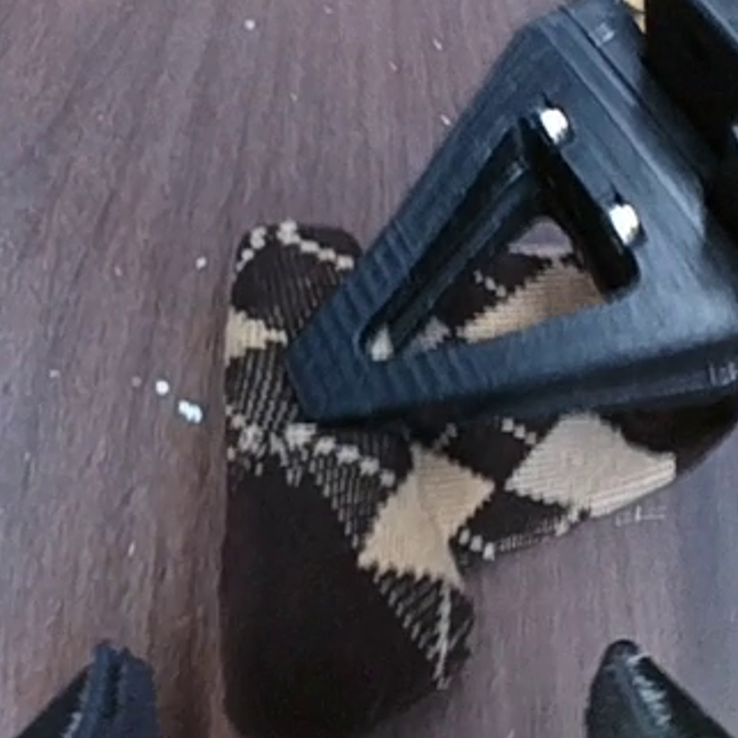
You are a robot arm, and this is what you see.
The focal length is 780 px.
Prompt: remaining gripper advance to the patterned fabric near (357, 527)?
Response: 1.3 inches

